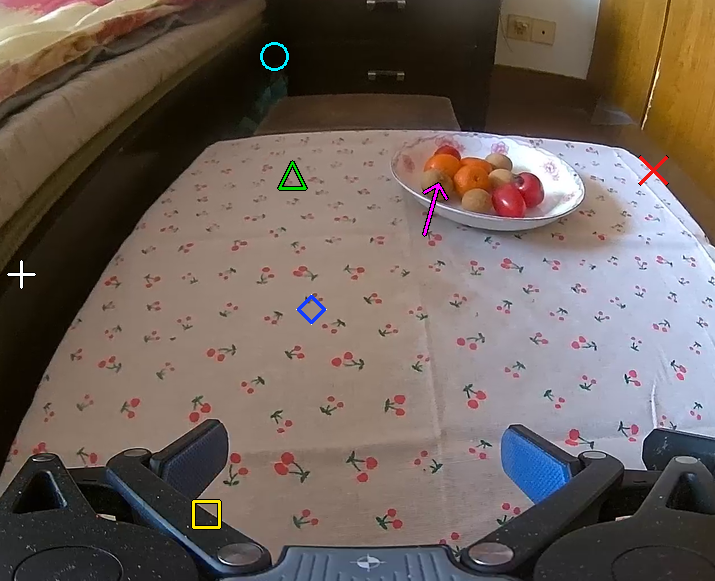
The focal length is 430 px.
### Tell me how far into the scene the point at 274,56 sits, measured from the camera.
about 94.5 centimetres

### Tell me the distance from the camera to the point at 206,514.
about 6.8 centimetres

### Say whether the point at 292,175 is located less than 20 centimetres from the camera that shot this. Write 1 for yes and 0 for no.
0

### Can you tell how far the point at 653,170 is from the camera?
about 93.4 centimetres

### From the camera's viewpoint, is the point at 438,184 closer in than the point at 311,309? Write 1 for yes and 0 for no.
0

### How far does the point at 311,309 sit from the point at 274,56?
about 90.8 centimetres

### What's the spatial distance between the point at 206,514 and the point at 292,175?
about 40.9 centimetres

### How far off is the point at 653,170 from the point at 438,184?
about 96.5 centimetres

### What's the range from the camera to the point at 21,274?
about 25.2 centimetres

